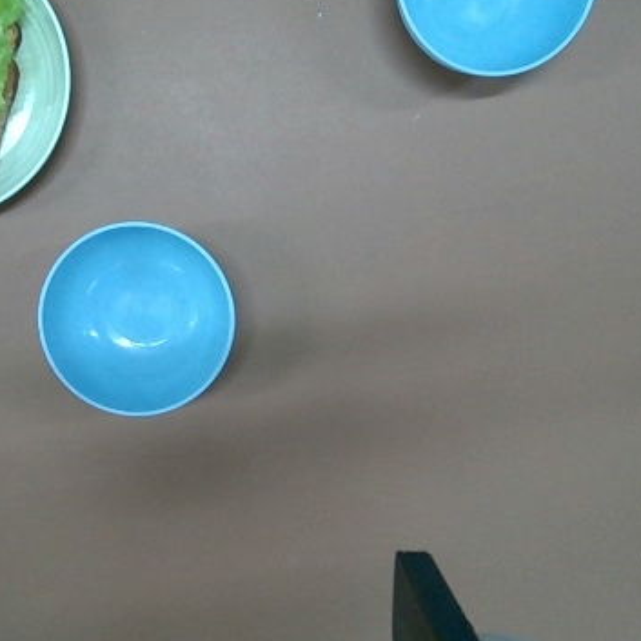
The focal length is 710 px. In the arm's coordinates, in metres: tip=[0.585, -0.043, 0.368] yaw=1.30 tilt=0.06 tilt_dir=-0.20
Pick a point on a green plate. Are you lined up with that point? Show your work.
Green plate: at (39, 75)
Where the gripper would land: (217, 317)
Gap right in the picture ≈ -0.125 m
Gap up in the picture ≈ 0.172 m
Picture right, in the arm's axes = (cos(yaw), sin(yaw)) = (cos(1.30), sin(1.30)) = (0.267, 0.964)
Picture up, in the arm's axes = (-sin(yaw), cos(yaw)) = (-0.964, 0.267)
Move = gap right × picture right + gap up × picture up = -0.125 × (0.267, 0.964) + 0.172 × (-0.964, 0.267) = (-0.199, -0.075) m
New position = tip + move = (0.585, -0.043) + (-0.199, -0.075) = (0.386, -0.118) m
Distance to move = √((-0.199)² + (-0.075)²) = 0.213 m
Lined up (within 0.02 m)? 0.213 ≥ 0.02, so no
